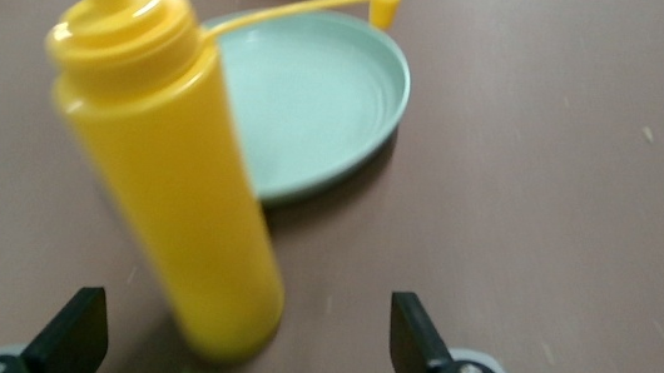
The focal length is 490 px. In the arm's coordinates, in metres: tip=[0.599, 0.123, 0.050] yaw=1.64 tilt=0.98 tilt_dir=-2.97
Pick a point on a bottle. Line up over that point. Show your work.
Bottle: at (140, 100)
Spot straight below the gripper: (278, 368)
Offset right in the picture: about -0.014 m
Offset up in the picture: about 0.013 m
Picture right, in the arm's axes = (cos(yaw), sin(yaw)) = (cos(1.64), sin(1.64)) = (-0.069, 0.998)
Picture up, in the arm's axes = (-sin(yaw), cos(yaw)) = (-0.998, -0.069)
Move = offset right * picture right + offset up * picture up = -0.014 * (-0.069, 0.998) + 0.013 * (-0.998, -0.069) = (-0.012, -0.015) m
Target = tip + move = (0.599, 0.123) + (-0.012, -0.015) = (0.587, 0.108) m
Distance to move = sqrt((-0.012)^2 + (-0.015)^2) = 0.019 m
Already lined up (within 0.02 m)? 0.019 < 0.02, so yes
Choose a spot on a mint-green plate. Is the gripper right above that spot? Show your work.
Mint-green plate: at (316, 79)
Spot straight below the gripper: (278, 368)
Offset right in the picture: about 0.028 m
Offset up in the picture: about 0.199 m
Picture right, in the arm's axes = (cos(yaw), sin(yaw)) = (cos(1.64), sin(1.64)) = (-0.069, 0.998)
Picture up, in the arm's axes = (-sin(yaw), cos(yaw)) = (-0.998, -0.069)
Move = offset right * picture right + offset up * picture up = 0.028 * (-0.069, 0.998) + 0.199 * (-0.998, -0.069) = (-0.201, 0.014) m
Target = tip + move = (0.599, 0.123) + (-0.201, 0.014) = (0.398, 0.137) m
Distance to move = sqrt((-0.201)^2 + 0.014^2) = 0.201 m
Lined up (within 0.02 m)? 0.201 >= 0.02, so no
